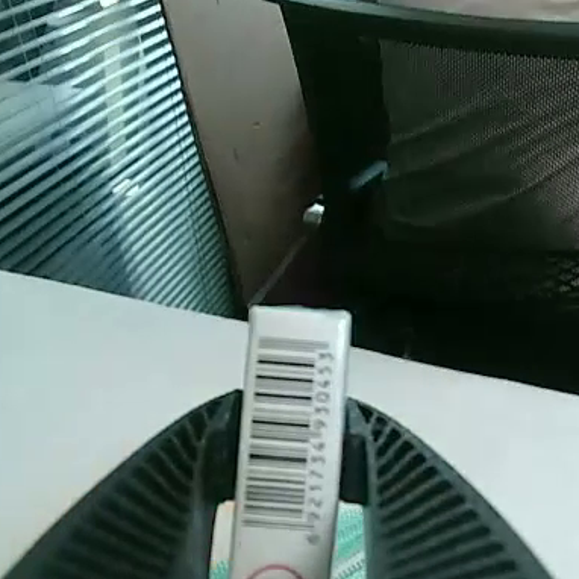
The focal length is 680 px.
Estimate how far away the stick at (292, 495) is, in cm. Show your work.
True span ≈ 1.8 cm
Edges: (236, 490), (338, 499)
Span in the image = √((338 − 236)² + (499 − 490)²) = 102 px
Distance = focal length × true span ÷ span in the image = 680 × 1.8 ÷ 102 = 12.0 cm
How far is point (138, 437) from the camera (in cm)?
53.0
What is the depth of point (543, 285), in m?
0.875
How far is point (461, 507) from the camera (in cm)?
9.9
